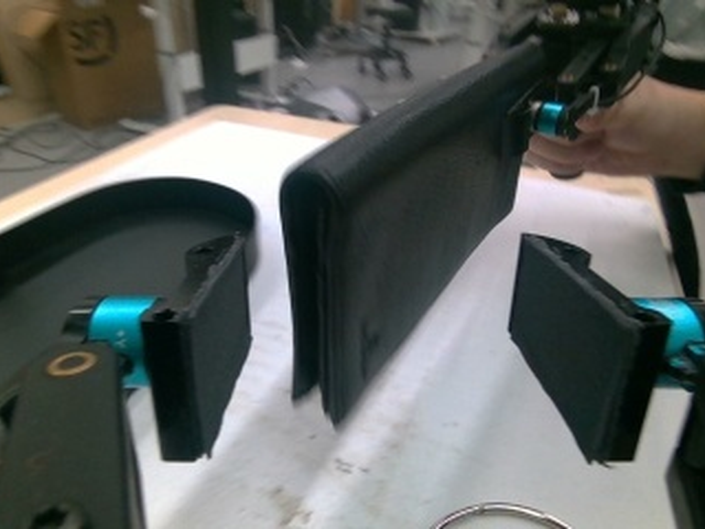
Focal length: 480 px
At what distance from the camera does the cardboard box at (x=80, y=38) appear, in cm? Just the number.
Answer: 211.6
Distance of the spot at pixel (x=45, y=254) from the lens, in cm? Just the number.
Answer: 33.8
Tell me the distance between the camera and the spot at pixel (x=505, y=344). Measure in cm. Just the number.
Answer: 29.0
